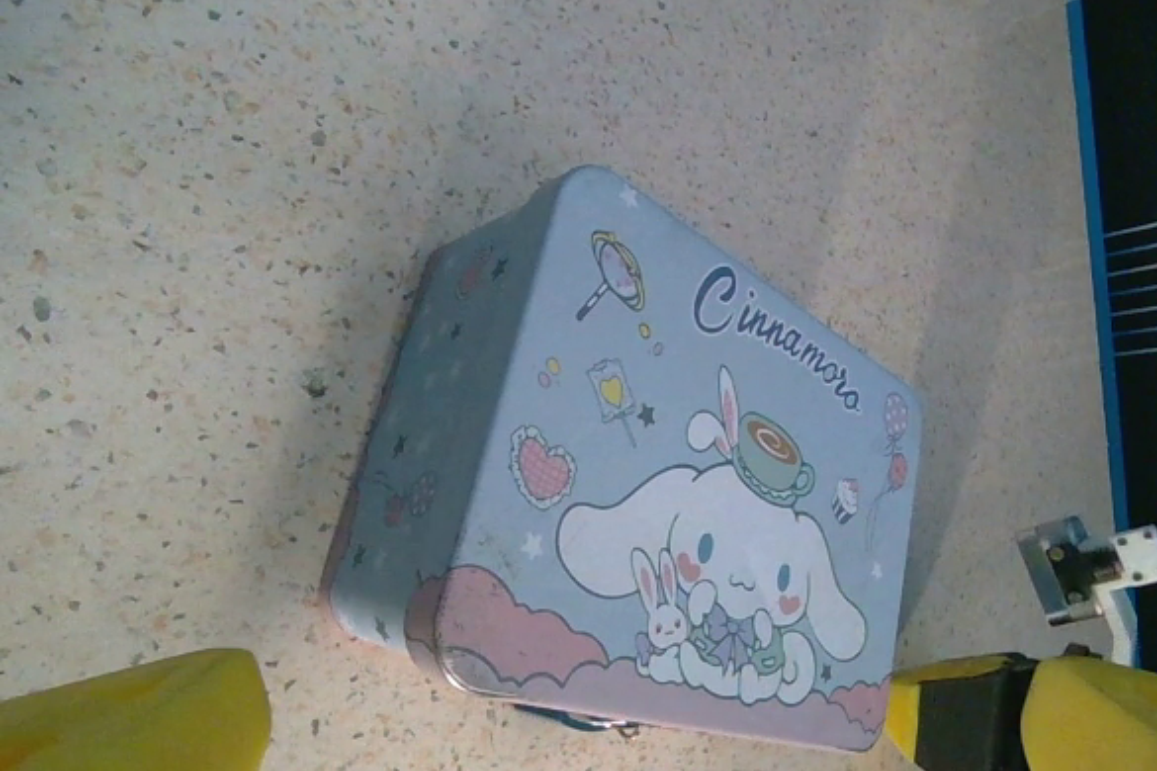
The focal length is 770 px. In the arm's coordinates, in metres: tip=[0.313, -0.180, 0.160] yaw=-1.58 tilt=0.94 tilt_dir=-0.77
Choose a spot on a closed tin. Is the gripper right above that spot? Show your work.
Closed tin: at (633, 491)
Going straight down, the gripper lands at: (259, 601)
Error right in the picture: about 0.064 m
Error up in the picture: about 0.030 m
Picture right, in the arm's axes = (cos(yaw), sin(yaw)) = (cos(-1.58), sin(-1.58)) = (-0.009, -1.000)
Picture up, in the arm's axes = (-sin(yaw), cos(yaw)) = (1.000, -0.009)
Move = error right * picture right + error up * picture up = 0.064 * (-0.009, -1.000) + 0.030 * (1.000, -0.009) = (0.029, -0.064) m
Goal = tip + move = (0.313, -0.180) + (0.029, -0.064) = (0.342, -0.244) m
Distance to move = sqrt(0.029^2 + (-0.064)^2) = 0.070 m
Lined up (within 0.02 m)? 0.070 >= 0.02, so no
